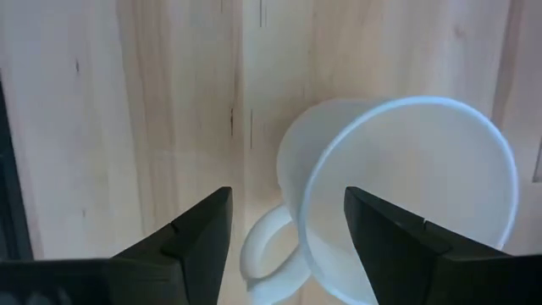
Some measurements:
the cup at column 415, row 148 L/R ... right
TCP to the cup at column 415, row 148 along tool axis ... 5 centimetres
